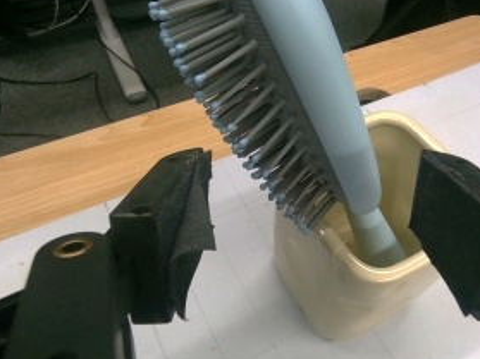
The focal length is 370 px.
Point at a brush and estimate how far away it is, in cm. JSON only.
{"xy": [253, 45], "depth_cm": 9.3}
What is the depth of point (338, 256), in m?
0.151
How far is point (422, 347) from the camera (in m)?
0.238
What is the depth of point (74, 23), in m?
1.470
